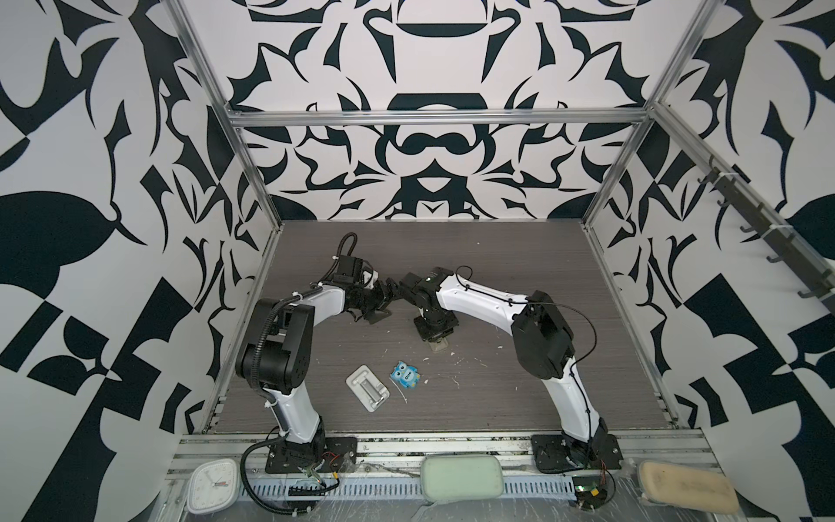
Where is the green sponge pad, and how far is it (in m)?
(443, 478), 0.689 m
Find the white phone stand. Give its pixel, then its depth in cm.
(368, 388), 82.9 cm
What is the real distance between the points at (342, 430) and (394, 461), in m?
0.14
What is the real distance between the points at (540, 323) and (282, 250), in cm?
94.1
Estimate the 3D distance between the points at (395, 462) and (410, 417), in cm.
9.9
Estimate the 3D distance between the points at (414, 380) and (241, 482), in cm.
41.7
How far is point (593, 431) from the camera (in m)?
0.64
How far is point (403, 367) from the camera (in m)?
0.87
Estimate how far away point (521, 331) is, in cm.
52.4
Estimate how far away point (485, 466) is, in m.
0.70
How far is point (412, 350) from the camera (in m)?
0.92
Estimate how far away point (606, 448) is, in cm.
75.5
